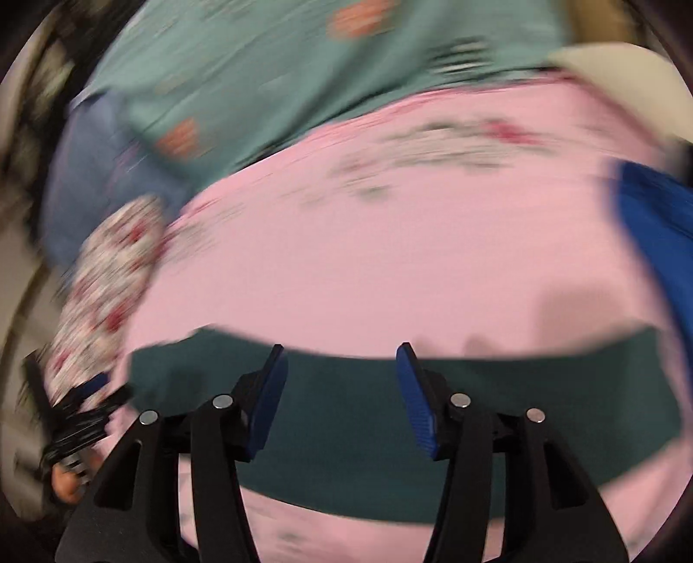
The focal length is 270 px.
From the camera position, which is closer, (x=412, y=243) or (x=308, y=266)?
(x=412, y=243)

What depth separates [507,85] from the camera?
37.6 cm

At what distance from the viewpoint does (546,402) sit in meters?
0.136

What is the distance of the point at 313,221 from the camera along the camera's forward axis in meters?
0.393

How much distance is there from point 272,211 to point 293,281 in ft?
0.675

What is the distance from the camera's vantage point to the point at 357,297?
274 mm

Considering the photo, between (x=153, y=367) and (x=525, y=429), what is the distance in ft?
1.636

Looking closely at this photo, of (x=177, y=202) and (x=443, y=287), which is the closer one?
(x=443, y=287)

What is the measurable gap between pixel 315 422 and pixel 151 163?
84.4 cm

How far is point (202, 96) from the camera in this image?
18.87 inches

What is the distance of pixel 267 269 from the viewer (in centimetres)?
37.9

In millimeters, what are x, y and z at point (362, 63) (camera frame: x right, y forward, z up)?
(41, 434, 477)

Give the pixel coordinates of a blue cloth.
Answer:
(658, 225)

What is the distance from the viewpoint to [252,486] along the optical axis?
18.3cm

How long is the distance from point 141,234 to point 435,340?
83.6 centimetres

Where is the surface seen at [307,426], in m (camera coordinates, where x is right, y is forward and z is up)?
(-0.031, 0.206, -0.125)

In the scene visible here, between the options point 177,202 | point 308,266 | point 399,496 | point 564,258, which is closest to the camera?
point 399,496

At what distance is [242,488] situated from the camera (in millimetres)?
185
